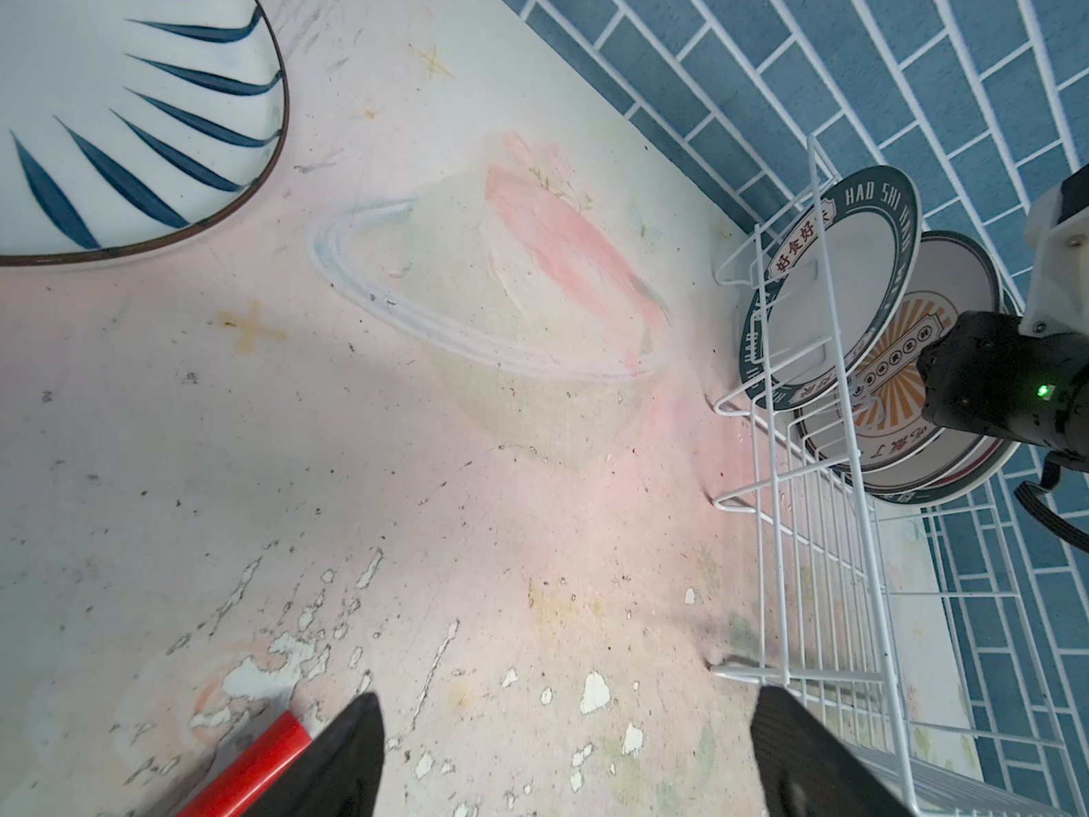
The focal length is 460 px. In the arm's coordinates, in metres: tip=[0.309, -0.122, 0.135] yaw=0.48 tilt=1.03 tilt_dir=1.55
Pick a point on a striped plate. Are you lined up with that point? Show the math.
Striped plate: at (104, 123)
Going straight down, the gripper lands at: (359, 680)
Error right in the image ~ -0.127 m
Error up in the image ~ 0.189 m
Image right, in the arm's axes = (cos(yaw), sin(yaw)) = (cos(0.48), sin(0.48)) = (0.887, 0.462)
Image up, in the arm's axes = (-sin(yaw), cos(yaw)) = (-0.462, 0.887)
Move = error right * image right + error up * image up = -0.127 * (0.887, 0.462) + 0.189 * (-0.462, 0.887) = (-0.200, 0.109) m
Target = tip + move = (0.309, -0.122) + (-0.200, 0.109) = (0.109, -0.013) m
Distance to move = sqrt((-0.200)**2 + 0.109**2) = 0.228 m
Lined up (within 0.02 m)? 0.228 >= 0.02, so no
